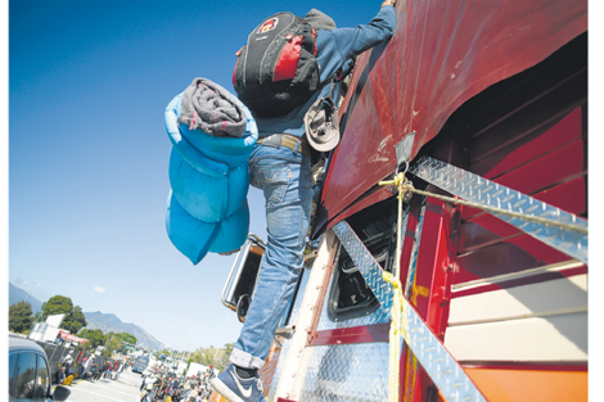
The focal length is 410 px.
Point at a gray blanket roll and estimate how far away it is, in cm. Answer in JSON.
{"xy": [212, 109], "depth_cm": 145.1}
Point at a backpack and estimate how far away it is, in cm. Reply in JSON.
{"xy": [278, 66], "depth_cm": 163.4}
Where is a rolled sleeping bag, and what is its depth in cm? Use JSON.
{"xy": [207, 186], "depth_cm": 175.8}
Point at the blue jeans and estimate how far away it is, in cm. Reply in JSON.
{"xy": [279, 247], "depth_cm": 165.1}
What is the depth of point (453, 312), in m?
1.097
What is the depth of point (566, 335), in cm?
85.7
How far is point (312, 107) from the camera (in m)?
1.766
